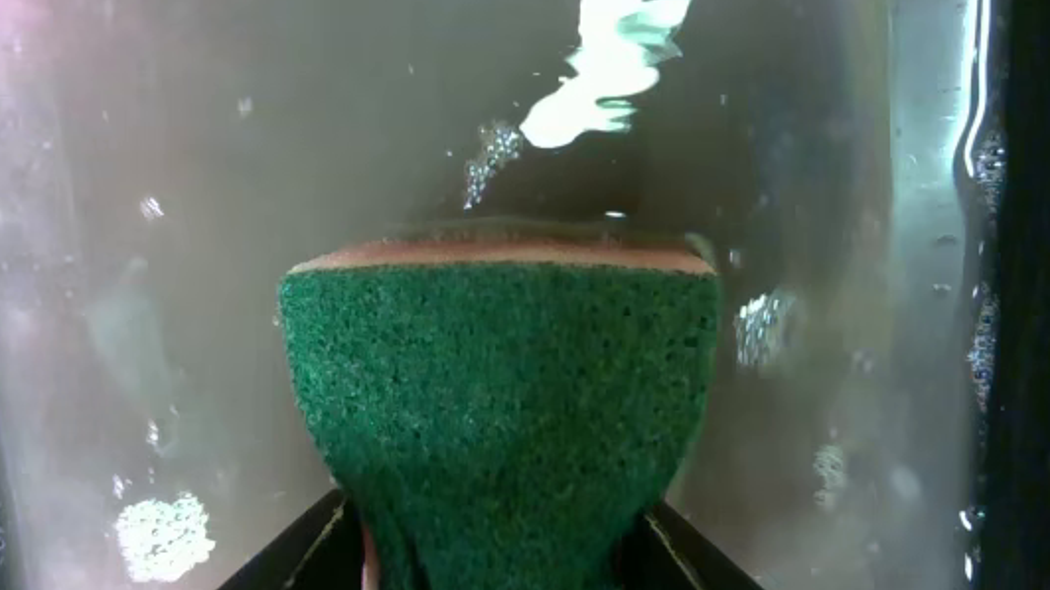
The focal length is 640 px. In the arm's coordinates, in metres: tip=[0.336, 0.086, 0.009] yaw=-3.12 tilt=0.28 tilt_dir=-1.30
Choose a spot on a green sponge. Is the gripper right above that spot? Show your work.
Green sponge: at (502, 379)
Where the gripper would land: (488, 524)
Gap right in the picture ≈ 0.003 m
Gap up in the picture ≈ 0.026 m
Picture right, in the arm's axes = (cos(yaw), sin(yaw)) = (cos(-3.12), sin(-3.12)) = (-1.000, -0.022)
Picture up, in the arm's axes = (-sin(yaw), cos(yaw)) = (0.022, -1.000)
Move = gap right × picture right + gap up × picture up = 0.003 × (-1.000, -0.022) + 0.026 × (0.022, -1.000) = (-0.002, -0.026) m
Target = tip + move = (0.336, 0.086) + (-0.002, -0.026) = (0.334, 0.060) m
Distance to move = √((-0.002)² + (-0.026)²) = 0.026 m
Lined up (within 0.02 m)? 0.026 ≥ 0.02, so no
